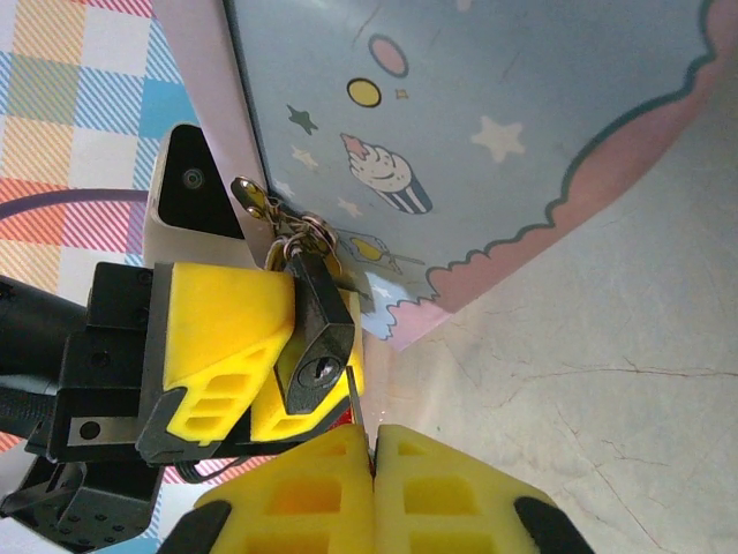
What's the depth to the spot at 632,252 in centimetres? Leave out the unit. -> 15.4
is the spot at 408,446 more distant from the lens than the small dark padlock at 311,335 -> No.
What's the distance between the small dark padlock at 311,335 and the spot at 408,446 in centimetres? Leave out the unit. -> 4.0
